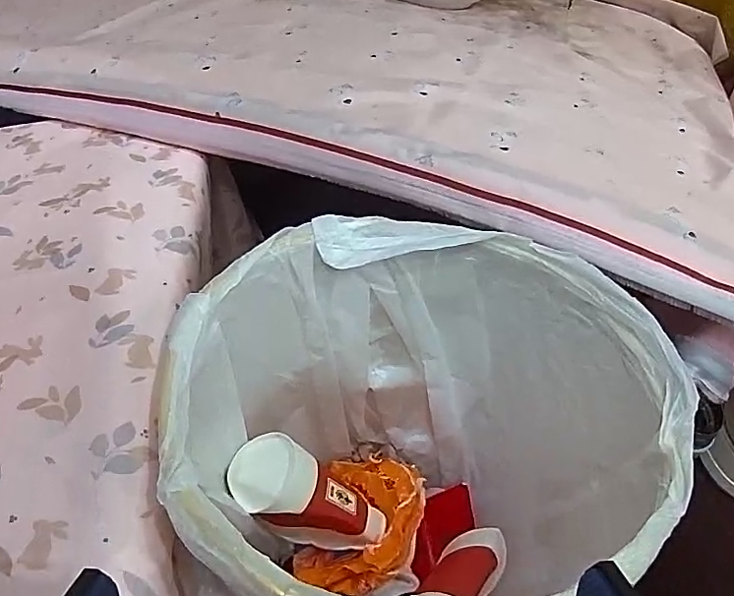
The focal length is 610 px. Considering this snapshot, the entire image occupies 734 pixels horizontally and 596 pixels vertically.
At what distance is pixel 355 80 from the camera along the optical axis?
48.4 cm

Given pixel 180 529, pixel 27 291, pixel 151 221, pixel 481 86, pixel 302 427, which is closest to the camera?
pixel 180 529

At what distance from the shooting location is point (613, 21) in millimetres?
788

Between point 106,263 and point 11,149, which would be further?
point 11,149

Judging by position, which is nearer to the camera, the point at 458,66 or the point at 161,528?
the point at 161,528

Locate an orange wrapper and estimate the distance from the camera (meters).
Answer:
[401, 512], 0.372 meters

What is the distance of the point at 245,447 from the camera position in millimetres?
348

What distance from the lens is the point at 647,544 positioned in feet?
0.70

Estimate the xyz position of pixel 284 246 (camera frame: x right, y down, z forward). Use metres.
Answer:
(-0.045, -0.029, 0.337)

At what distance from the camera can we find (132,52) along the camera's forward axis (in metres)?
0.49

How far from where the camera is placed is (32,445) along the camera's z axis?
0.789 feet

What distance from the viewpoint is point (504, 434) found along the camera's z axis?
1.356ft

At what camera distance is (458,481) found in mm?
456

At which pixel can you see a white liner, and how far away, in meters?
(604,381), 0.330 meters

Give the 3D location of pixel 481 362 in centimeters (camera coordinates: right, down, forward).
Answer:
(7.7, 4.2, 40.4)

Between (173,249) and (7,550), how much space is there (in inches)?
8.00

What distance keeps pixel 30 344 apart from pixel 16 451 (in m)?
0.07

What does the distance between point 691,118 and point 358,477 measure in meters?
0.49

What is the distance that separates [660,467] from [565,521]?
4.25 inches
